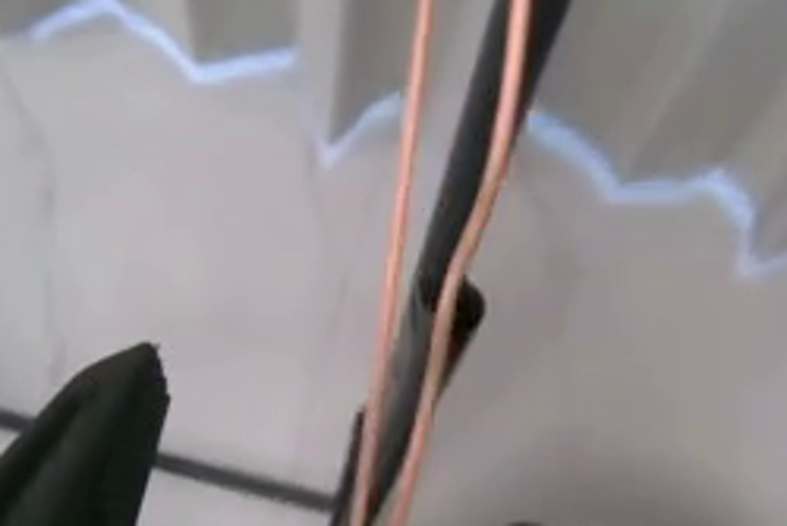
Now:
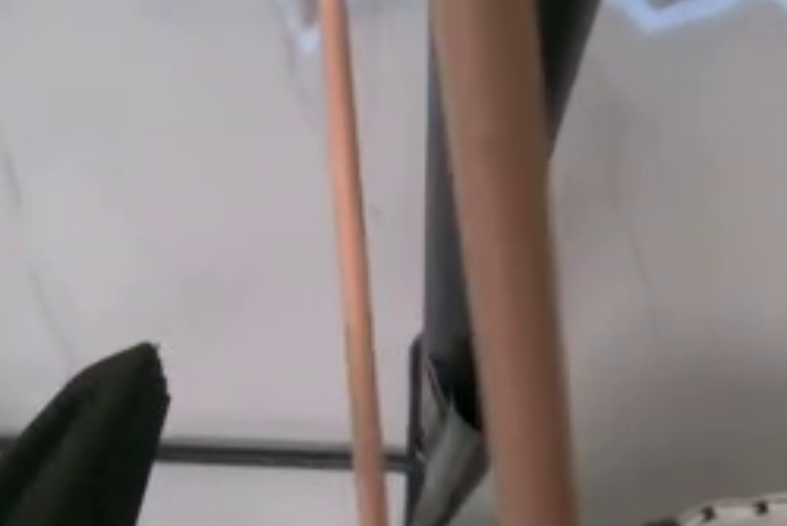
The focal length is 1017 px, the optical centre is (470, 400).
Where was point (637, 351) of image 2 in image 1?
[550, 457]
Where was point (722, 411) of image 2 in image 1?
[613, 523]
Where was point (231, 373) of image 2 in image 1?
[197, 399]
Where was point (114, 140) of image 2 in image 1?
[146, 186]
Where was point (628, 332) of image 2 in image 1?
[545, 440]
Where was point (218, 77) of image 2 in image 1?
[246, 157]
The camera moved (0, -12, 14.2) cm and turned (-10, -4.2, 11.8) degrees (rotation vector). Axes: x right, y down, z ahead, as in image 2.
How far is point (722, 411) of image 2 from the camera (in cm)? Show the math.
In image 1: (613, 523)
Lens distortion: small
Without the rotation = (613, 523) rotated by (10, 4.2, -11.8) degrees = (693, 307)
Shift in y = 307 - 411 = -104 px
Pixels from centre = 307 - 400 = -93 px
Depth = (focal length * move down - pixels from centre * move ahead) / shift = (1017 * (-12) - (-93) * 14.2) / (-104) = (-12204 - (-1320.6)) / (-104) = -10883.4 / (-104) = 104.6 cm
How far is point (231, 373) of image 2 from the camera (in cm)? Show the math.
In image 1: (197, 399)
Lens distortion: small
Without the rotation = (197, 399) rotated by (10, 4.2, -11.8) degrees = (260, 271)
Shift in y = 271 - 373 = -102 px
Pixels from centre = 271 - 400 = -129 px
Depth = (focal length * move down - pixels from centre * move ahead) / shift = (1017 * (-12) - (-129) * 14.2) / (-102) = (-12204 - (-1831.8)) / (-102) = -10372.2 / (-102) = 101.7 cm
